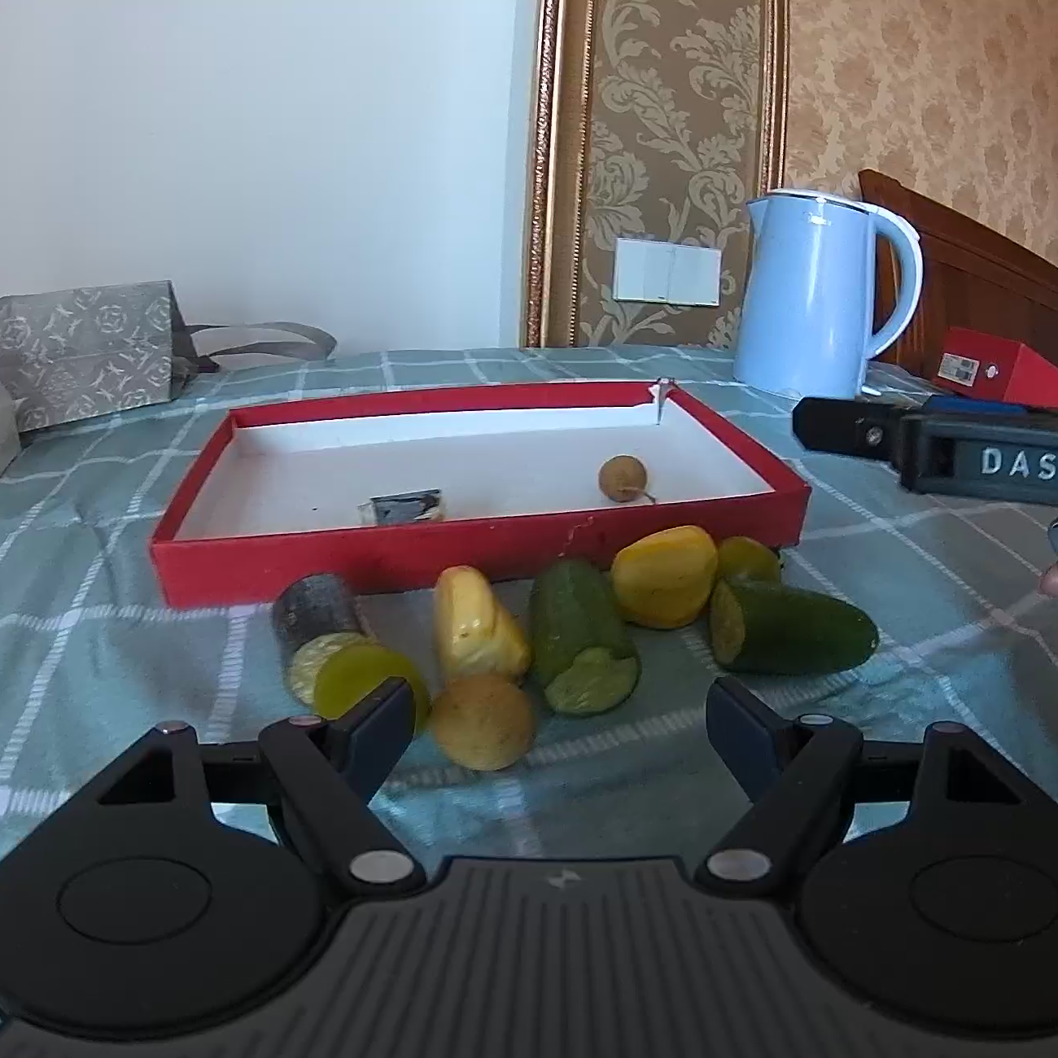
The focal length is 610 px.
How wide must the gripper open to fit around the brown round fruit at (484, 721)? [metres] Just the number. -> 0.029
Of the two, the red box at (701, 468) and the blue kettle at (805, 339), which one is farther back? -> blue kettle
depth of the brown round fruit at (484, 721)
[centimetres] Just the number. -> 16.5
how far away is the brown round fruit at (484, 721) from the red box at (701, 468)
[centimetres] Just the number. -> 27.0
